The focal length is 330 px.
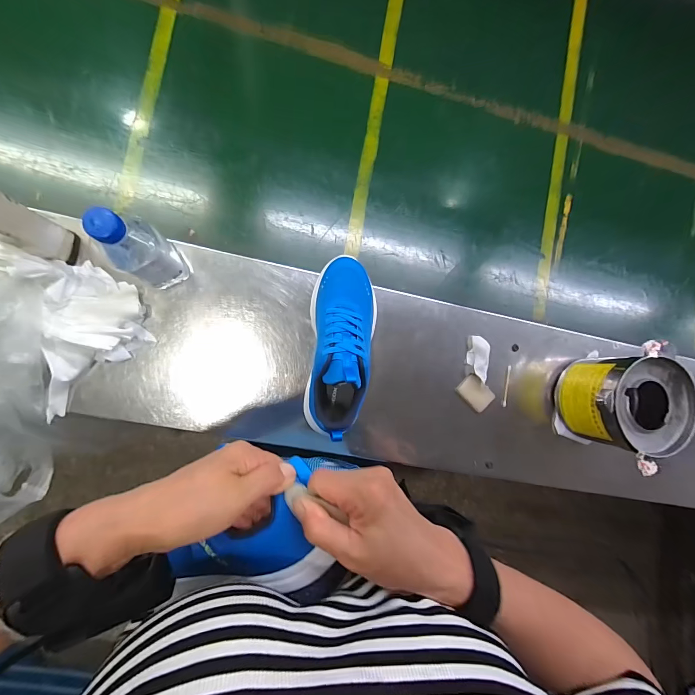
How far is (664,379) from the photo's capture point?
19.05 inches

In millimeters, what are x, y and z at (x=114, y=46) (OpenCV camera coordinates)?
(-350, -452, 499)

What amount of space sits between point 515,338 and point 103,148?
70.5cm

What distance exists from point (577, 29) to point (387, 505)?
899mm

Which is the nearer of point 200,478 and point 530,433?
point 200,478

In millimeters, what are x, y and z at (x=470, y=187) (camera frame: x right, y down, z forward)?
(221, -287, 595)

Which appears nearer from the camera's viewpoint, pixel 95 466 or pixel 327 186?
pixel 327 186

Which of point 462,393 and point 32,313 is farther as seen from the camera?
point 462,393

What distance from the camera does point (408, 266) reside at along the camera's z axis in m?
0.57

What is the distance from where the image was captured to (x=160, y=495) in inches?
7.82

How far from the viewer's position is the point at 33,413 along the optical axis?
440mm

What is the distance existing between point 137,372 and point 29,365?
0.12 m

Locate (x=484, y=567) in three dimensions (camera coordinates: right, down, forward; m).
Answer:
(0.099, 0.159, 0.240)

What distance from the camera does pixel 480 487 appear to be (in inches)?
50.98

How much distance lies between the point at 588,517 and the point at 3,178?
2.03 m

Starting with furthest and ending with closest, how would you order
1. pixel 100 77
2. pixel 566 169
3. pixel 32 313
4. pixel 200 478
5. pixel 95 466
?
pixel 95 466
pixel 566 169
pixel 100 77
pixel 32 313
pixel 200 478

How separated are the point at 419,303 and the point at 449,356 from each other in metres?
0.10

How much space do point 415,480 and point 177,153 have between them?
1.16 meters

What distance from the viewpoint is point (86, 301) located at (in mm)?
452

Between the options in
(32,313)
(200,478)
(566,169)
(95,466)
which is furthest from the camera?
(95,466)

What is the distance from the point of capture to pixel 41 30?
0.47 metres

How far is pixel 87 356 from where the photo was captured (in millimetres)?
445

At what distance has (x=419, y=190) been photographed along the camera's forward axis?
58.0cm
